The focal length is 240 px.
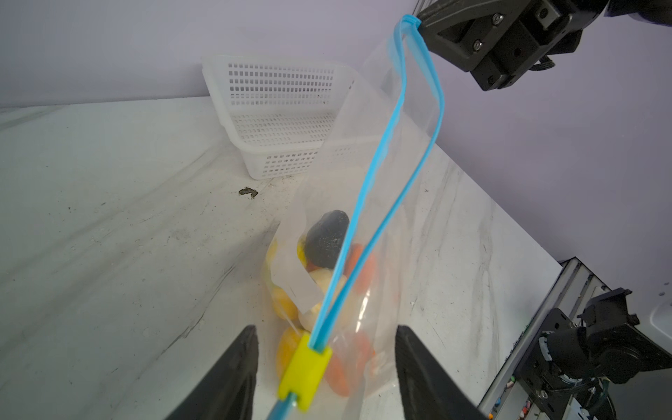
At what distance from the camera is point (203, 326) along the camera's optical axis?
287mm

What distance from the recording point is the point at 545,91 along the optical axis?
0.54m

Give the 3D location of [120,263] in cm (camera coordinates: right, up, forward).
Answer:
(-26.6, -6.8, 30.0)

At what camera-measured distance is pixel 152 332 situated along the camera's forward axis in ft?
0.89

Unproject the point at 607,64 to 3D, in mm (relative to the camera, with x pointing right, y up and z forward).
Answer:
(552, 263, 467)

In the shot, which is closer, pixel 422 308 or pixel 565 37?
pixel 565 37

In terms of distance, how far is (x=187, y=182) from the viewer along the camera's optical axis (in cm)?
39.3

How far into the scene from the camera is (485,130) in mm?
655

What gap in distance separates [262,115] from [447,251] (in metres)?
0.49

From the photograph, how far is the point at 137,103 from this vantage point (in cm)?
46.1

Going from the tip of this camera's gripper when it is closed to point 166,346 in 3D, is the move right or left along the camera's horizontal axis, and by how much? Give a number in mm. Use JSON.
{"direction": "left", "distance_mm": 183}

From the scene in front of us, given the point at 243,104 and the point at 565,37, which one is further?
the point at 243,104

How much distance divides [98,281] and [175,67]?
408 mm

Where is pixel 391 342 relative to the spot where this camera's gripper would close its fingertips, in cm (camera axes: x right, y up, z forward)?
(8.8, -12.8, 23.7)

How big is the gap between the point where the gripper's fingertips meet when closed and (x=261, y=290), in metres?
0.26

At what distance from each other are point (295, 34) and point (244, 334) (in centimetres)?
64.6

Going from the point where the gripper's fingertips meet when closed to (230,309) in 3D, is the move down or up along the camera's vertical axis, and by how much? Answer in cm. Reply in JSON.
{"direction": "down", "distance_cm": 7.4}

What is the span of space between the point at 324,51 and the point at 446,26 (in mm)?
545

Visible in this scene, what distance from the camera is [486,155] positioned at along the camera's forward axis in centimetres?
67.0

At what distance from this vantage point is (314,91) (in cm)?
59.5

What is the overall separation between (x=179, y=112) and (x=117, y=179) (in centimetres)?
18.4

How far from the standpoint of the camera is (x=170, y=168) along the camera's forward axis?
400 millimetres

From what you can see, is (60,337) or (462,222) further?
(462,222)

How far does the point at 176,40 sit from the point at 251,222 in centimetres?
37.2

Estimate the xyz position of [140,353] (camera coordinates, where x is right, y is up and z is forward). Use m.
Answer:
(-0.206, -0.150, 0.257)

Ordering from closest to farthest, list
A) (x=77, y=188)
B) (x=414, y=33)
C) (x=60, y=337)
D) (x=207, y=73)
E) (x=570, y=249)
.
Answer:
(x=414, y=33), (x=60, y=337), (x=77, y=188), (x=207, y=73), (x=570, y=249)

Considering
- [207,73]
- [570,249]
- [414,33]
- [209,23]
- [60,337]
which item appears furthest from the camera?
[570,249]
